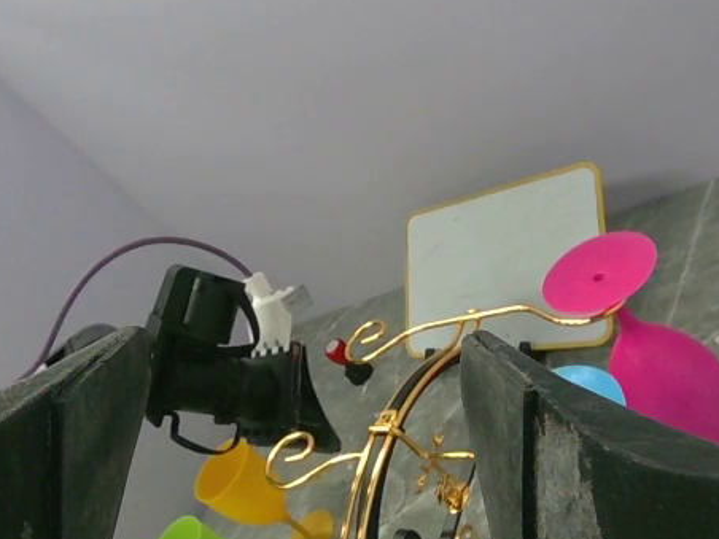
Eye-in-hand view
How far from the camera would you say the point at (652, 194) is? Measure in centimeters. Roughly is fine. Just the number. 83
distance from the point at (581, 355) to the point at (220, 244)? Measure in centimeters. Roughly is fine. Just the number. 67
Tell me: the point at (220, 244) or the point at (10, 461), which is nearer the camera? point at (10, 461)
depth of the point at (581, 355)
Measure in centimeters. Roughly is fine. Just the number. 72
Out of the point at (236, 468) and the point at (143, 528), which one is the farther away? point at (143, 528)
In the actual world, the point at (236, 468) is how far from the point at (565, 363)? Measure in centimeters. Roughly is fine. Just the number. 41
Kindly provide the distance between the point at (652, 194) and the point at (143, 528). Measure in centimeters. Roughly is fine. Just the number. 88
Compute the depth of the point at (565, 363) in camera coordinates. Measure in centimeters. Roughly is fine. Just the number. 73
